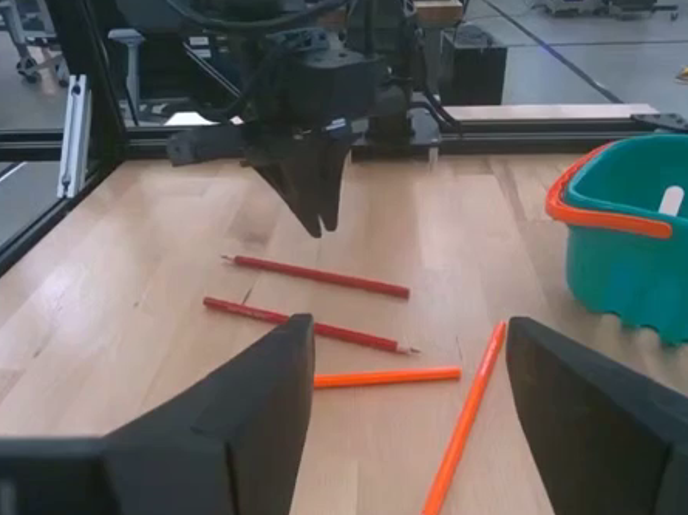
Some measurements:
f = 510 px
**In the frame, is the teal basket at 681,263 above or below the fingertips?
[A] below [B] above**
[B]

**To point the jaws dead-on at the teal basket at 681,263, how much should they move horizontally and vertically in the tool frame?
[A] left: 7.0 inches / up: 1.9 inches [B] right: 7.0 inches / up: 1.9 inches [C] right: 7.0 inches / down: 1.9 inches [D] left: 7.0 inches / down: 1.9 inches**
[C]

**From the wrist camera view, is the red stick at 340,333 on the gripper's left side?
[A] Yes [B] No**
[A]

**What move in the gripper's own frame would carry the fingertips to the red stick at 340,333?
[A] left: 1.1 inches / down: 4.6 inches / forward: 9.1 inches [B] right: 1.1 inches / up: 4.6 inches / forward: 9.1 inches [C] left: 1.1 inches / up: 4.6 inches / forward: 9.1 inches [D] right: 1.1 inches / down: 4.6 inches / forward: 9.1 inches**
[A]

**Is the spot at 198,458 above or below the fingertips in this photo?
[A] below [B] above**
[A]

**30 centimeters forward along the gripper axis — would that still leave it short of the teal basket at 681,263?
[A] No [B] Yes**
[A]

